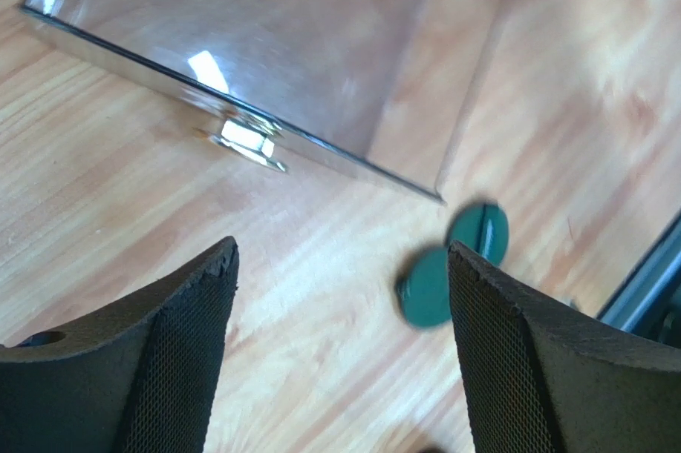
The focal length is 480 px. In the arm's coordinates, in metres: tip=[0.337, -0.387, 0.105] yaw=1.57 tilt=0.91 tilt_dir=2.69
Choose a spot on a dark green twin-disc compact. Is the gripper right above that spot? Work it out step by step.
Dark green twin-disc compact: at (480, 224)
Spot straight below the gripper: (245, 214)
Gap right in the image ≈ 0.149 m
Gap up in the image ≈ -0.014 m
Image right, in the arm's axes = (cos(yaw), sin(yaw)) = (cos(1.57), sin(1.57)) = (0.001, 1.000)
Image up, in the arm's axes = (-sin(yaw), cos(yaw)) = (-1.000, 0.001)
Move = gap right × image right + gap up × image up = 0.149 × (0.001, 1.000) + (-0.014) × (-1.000, 0.001) = (0.014, 0.149) m
Target = tip + move = (0.337, -0.387) + (0.014, 0.149) = (0.351, -0.238) m
Distance to move = √(0.014² + 0.149²) = 0.150 m
Lined up (within 0.02 m)? 0.150 ≥ 0.02, so no
